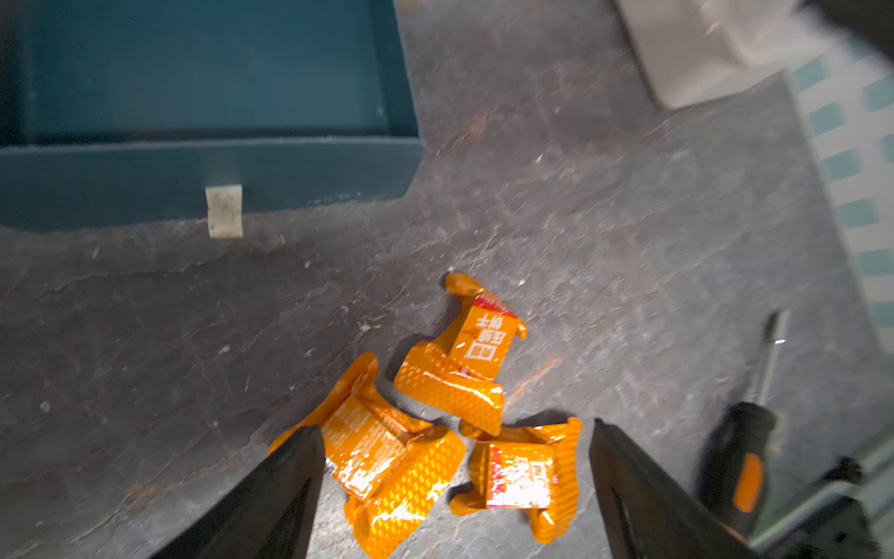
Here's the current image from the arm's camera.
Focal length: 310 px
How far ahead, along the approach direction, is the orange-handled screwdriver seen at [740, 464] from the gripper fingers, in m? 0.085
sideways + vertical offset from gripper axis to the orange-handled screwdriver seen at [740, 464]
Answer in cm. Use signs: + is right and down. 21.7, 13.8
